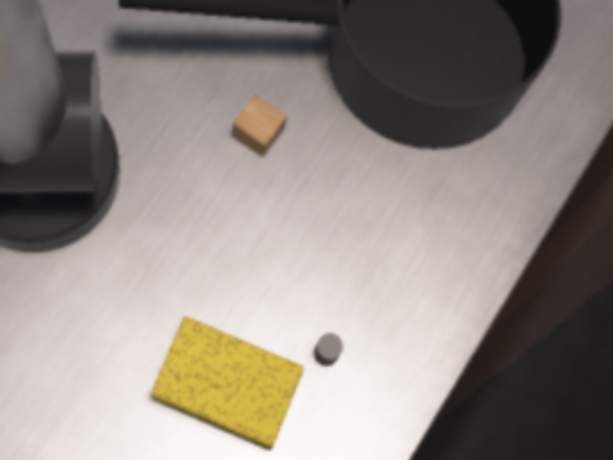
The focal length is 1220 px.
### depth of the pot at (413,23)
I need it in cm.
103.1

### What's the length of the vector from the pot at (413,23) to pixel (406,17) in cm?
0.8

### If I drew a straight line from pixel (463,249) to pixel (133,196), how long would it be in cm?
26.3

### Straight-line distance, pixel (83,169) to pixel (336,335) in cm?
22.8

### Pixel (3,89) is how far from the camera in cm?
67.9

